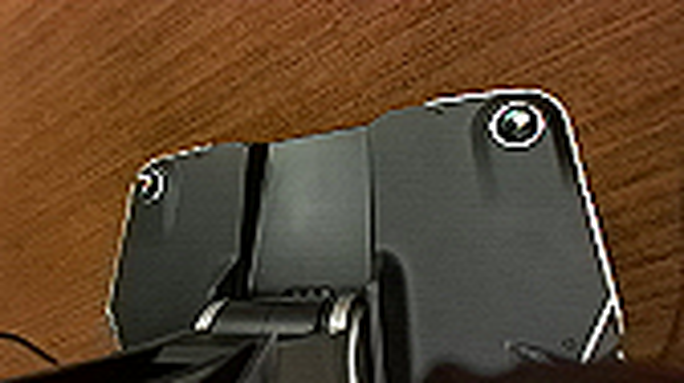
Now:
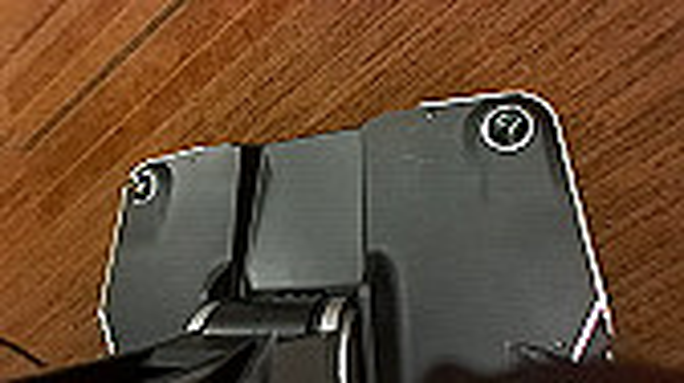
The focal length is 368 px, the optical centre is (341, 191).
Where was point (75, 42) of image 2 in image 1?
out of view
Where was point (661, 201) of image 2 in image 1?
out of view
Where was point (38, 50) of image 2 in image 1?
out of view
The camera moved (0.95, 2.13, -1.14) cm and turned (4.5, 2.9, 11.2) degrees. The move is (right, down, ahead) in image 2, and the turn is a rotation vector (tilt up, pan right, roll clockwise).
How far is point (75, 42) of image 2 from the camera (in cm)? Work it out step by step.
Same point in image 1: out of view, so can't triangulate
Depth ≈ 112.3 cm
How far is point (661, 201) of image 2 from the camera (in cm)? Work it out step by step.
Same point in image 1: out of view, so can't triangulate
Depth ≈ 58.5 cm
